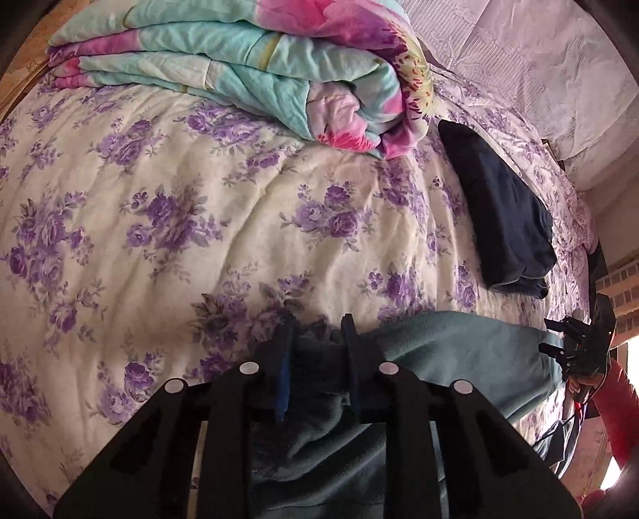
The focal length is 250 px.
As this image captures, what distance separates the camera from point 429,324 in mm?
147

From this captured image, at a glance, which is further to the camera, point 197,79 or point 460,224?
point 460,224

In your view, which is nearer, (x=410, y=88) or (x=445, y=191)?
(x=410, y=88)

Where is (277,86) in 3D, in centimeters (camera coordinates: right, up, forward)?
(-2.9, 12.7, 14.4)

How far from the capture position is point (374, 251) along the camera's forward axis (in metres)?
0.155

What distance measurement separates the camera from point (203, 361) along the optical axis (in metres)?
0.107

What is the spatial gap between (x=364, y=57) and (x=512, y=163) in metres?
0.486

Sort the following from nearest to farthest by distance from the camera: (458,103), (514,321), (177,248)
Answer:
(177,248) < (514,321) < (458,103)

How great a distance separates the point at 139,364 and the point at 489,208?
13.18 inches

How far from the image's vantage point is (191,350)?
10.6 centimetres

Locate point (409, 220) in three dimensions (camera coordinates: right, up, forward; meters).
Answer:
(0.068, 0.030, 0.171)

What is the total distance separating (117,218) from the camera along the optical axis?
106 mm

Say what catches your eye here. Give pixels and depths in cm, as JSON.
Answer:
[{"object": "teal pants", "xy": [459, 343], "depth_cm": 17.0}]

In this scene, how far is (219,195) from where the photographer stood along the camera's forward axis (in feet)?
0.440

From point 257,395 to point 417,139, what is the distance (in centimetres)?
20.7

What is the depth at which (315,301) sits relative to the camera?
13.3 centimetres

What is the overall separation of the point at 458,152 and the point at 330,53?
0.226 metres

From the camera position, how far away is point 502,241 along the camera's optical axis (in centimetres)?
21.1
